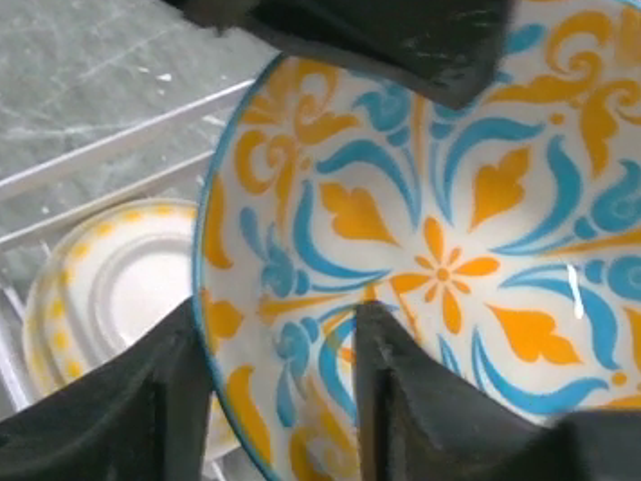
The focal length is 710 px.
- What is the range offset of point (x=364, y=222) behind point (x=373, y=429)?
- 2.3 in
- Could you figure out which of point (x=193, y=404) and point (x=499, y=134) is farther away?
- point (x=499, y=134)
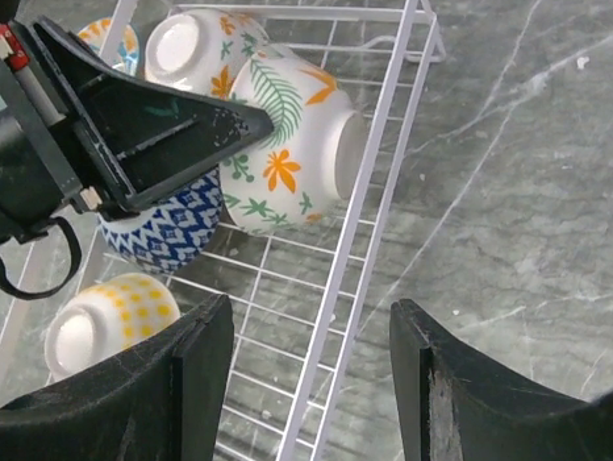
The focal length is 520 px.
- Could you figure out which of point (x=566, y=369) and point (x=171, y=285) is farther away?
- point (x=171, y=285)
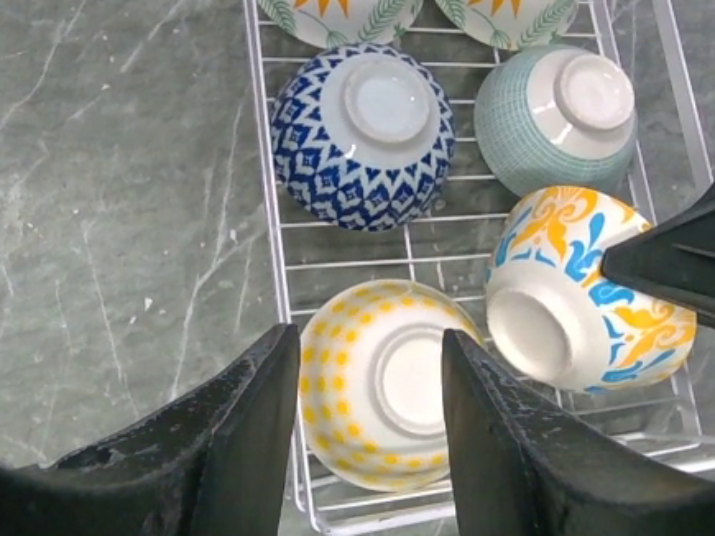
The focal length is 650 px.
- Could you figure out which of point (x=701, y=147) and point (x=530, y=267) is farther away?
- point (x=701, y=147)
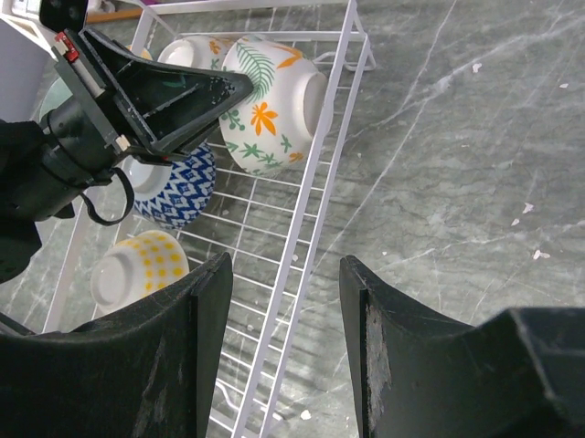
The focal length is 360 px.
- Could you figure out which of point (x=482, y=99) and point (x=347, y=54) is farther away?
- point (x=347, y=54)
